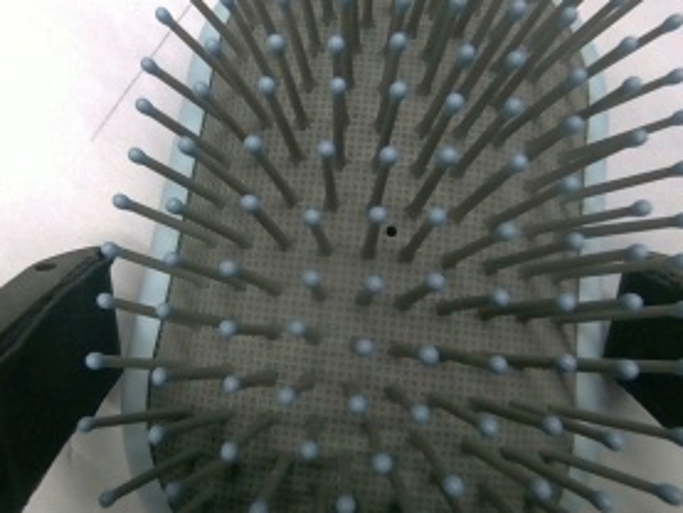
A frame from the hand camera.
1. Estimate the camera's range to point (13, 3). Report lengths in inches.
About 4.2 in.
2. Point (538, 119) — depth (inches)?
About 3.7 in.
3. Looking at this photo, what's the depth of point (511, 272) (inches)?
About 3.4 in.
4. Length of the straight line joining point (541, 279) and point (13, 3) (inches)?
About 4.6 in.
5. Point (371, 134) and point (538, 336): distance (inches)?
About 1.7 in.
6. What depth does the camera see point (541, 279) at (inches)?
About 3.4 in.
